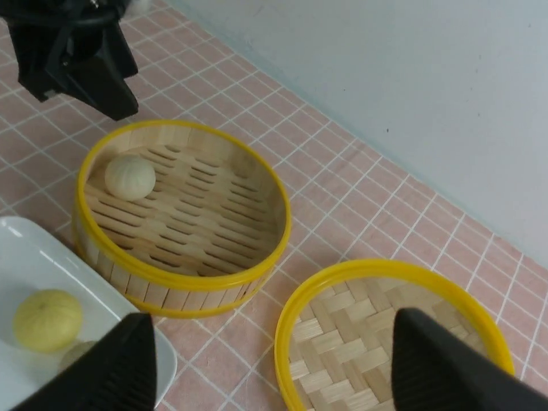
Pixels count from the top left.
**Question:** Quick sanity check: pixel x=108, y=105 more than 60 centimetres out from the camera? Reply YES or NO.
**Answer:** NO

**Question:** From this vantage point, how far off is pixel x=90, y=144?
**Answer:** Approximately 61.7 centimetres.

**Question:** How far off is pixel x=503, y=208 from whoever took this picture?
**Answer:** It's roughly 73.9 centimetres from the lens.

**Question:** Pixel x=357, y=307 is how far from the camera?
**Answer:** About 55.6 centimetres from the camera.

